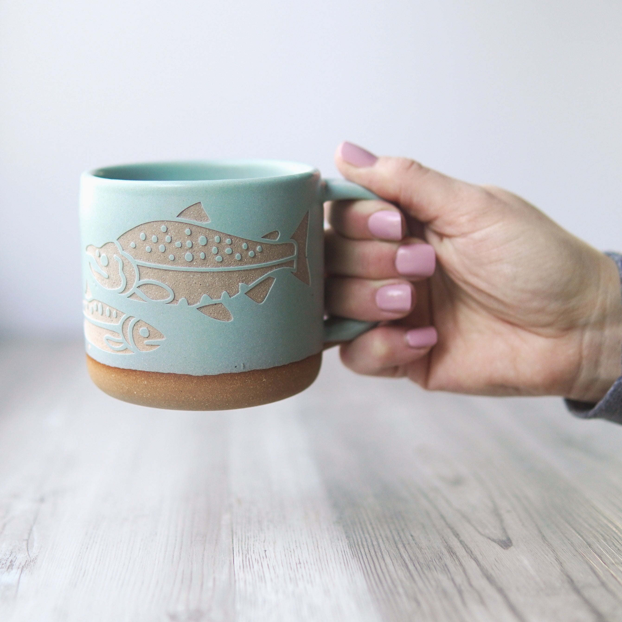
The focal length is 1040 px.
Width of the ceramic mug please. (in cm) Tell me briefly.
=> Roughly 8.5 cm.
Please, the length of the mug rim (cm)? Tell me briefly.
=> close to 9.0 cm
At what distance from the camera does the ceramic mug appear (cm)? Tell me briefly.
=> Roughly 33.7 cm.
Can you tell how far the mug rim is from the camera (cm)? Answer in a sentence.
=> I'd say 41.1 cm.
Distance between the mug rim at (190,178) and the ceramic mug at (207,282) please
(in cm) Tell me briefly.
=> approx 8.7 cm
